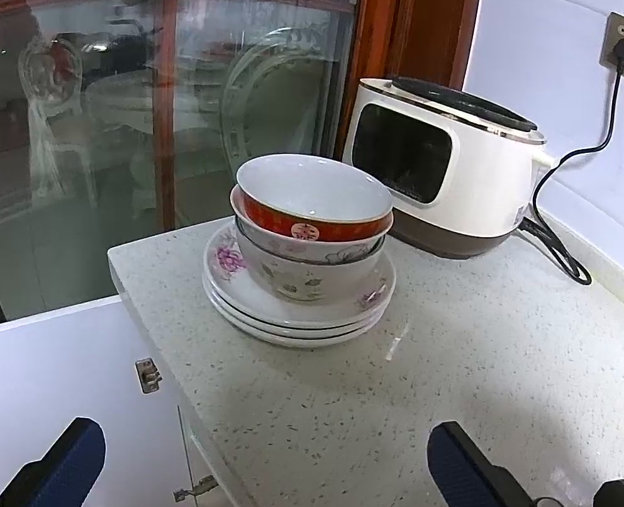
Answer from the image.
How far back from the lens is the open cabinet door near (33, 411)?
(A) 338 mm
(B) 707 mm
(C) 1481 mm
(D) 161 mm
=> (A)
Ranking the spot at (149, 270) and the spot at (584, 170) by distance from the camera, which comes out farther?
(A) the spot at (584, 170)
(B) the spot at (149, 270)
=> (A)
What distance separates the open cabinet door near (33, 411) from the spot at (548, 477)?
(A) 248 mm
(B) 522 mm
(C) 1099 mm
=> (B)
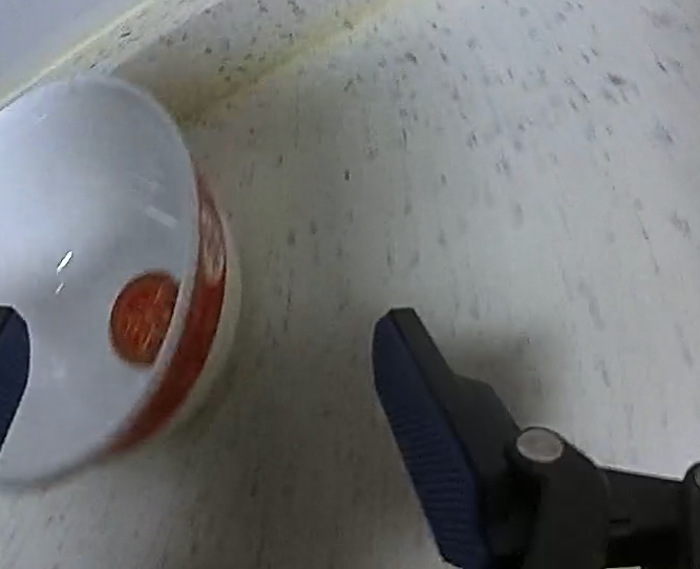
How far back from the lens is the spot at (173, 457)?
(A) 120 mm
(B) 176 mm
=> (B)
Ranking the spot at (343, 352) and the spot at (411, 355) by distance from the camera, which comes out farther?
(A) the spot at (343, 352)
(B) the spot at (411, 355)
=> (A)
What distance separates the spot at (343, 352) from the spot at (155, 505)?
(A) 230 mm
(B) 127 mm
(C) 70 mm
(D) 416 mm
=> (C)
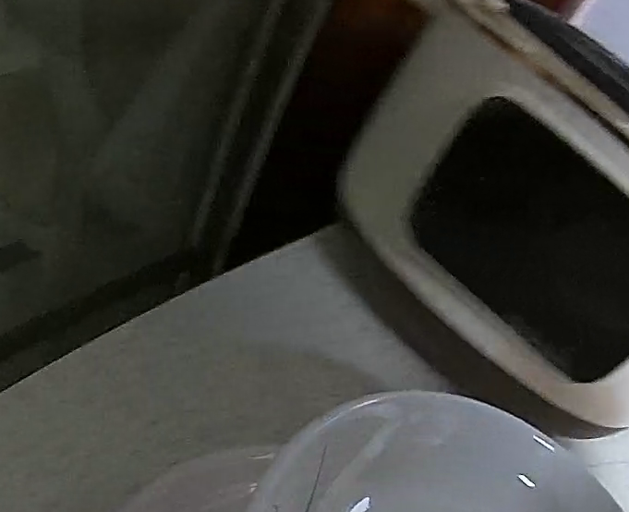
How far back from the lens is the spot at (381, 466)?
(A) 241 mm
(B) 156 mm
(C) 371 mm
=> (B)
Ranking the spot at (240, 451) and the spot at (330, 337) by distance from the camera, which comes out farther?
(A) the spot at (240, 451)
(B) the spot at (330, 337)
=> (B)
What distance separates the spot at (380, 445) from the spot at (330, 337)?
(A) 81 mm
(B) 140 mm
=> (B)
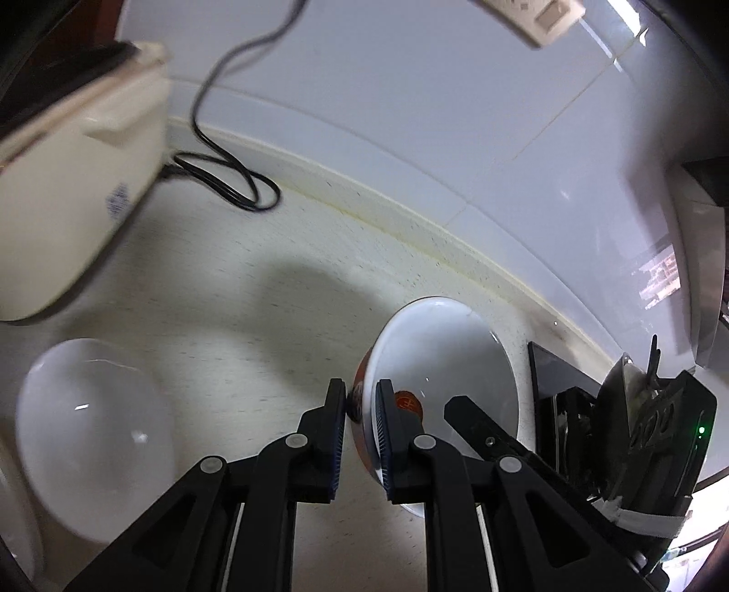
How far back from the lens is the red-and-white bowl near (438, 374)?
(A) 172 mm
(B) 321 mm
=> (A)
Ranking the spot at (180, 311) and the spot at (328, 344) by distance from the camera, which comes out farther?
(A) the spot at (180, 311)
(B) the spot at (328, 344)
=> (B)
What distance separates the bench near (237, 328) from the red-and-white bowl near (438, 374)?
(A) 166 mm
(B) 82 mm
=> (A)
